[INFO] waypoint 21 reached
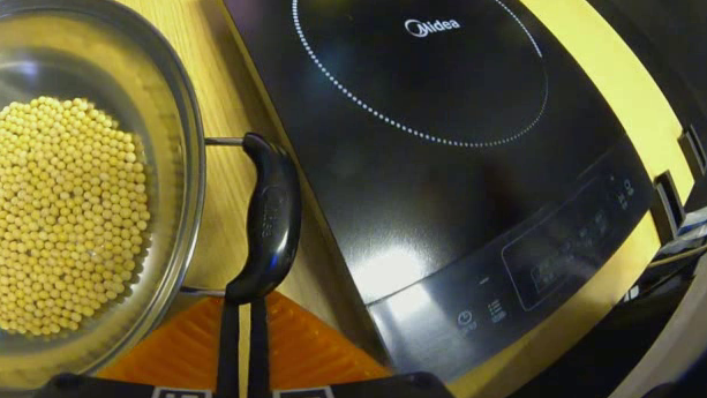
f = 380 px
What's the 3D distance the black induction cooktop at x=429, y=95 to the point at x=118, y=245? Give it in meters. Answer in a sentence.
The segment joining the black induction cooktop at x=429, y=95 and the point at x=118, y=245 has a length of 0.211 m.
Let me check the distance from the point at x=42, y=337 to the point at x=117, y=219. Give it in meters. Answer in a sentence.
In the real scene, the point at x=42, y=337 and the point at x=117, y=219 are separated by 0.099 m, point to point.
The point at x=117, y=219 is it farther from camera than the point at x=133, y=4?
No.
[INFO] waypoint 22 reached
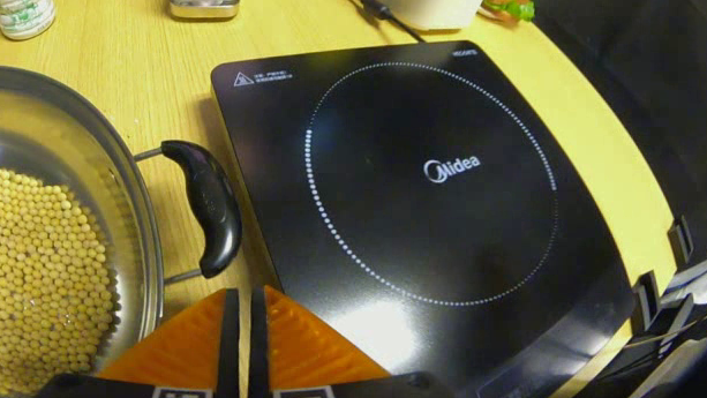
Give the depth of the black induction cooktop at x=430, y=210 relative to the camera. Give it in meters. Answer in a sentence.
In camera coordinates, the black induction cooktop at x=430, y=210 has a depth of 0.229 m.
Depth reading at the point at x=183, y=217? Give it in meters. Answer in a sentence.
The estimated depth of the point at x=183, y=217 from the camera is 0.228 m.
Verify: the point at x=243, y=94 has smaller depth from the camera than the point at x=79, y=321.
No.
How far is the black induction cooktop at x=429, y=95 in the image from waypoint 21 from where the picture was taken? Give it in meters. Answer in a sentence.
Along the camera's viewing axis, the black induction cooktop at x=429, y=95 in the image from waypoint 21 is 0.217 m out.
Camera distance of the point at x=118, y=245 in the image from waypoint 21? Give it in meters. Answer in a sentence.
The depth at the point at x=118, y=245 in the image from waypoint 21 is 0.179 m.
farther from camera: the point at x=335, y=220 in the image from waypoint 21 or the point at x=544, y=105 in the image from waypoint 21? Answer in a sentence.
Comparing how far the point at x=335, y=220 in the image from waypoint 21 and the point at x=544, y=105 in the image from waypoint 21 are from the camera, the farther is the point at x=544, y=105 in the image from waypoint 21.
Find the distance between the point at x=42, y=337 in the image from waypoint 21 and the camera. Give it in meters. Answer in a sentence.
The range from the camera to the point at x=42, y=337 in the image from waypoint 21 is 0.144 m.
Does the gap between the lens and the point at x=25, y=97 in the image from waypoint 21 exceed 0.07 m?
Yes.
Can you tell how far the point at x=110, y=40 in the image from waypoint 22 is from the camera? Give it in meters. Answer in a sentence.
Measured from the camera, the point at x=110, y=40 in the image from waypoint 22 is 0.265 m away.
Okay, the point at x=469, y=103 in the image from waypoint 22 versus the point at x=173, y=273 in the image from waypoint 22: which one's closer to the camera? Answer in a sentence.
Of the point at x=469, y=103 in the image from waypoint 22 and the point at x=173, y=273 in the image from waypoint 22, the lower depth value goes to the point at x=173, y=273 in the image from waypoint 22.
